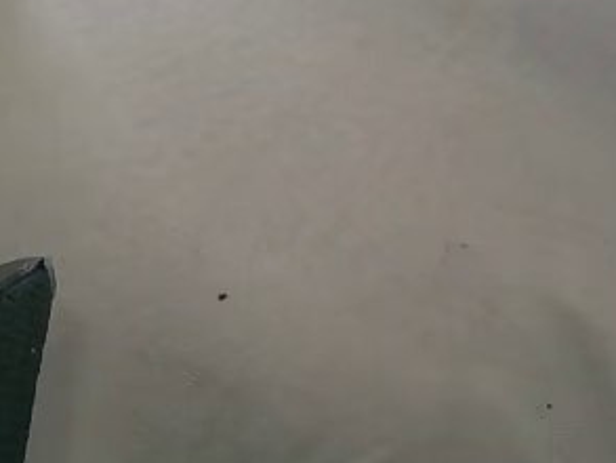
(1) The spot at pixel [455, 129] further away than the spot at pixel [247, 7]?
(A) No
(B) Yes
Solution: (A)
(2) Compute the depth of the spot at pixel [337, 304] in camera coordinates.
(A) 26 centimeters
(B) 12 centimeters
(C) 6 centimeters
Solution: (B)
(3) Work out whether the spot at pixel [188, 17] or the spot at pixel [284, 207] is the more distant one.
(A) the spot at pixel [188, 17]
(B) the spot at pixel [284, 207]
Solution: (A)
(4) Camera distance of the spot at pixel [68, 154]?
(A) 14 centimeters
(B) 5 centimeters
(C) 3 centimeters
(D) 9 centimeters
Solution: (A)
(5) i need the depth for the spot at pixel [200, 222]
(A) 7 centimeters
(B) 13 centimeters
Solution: (B)
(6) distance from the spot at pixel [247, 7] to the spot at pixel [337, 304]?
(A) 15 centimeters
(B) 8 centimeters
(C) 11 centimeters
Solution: (B)
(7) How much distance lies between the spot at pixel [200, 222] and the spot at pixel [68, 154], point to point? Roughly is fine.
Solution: 3 centimeters.
